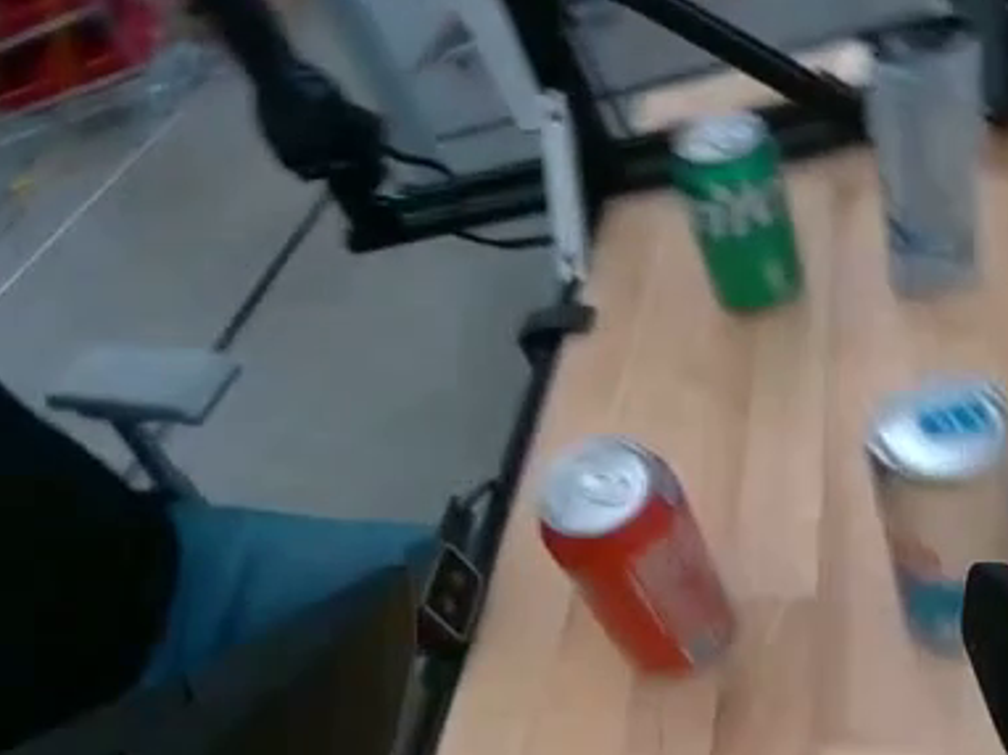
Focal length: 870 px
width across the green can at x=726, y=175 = 6 centimetres
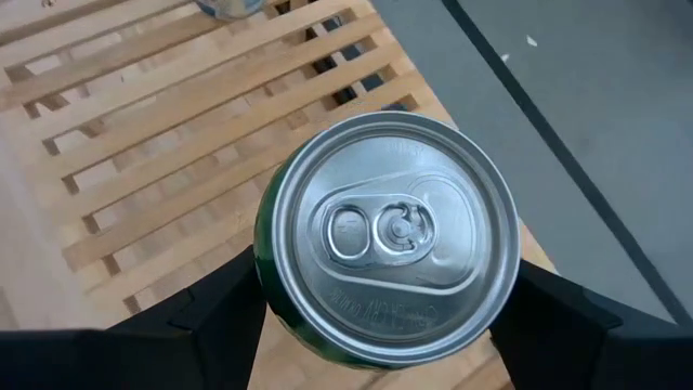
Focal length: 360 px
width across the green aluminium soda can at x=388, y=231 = 6 centimetres
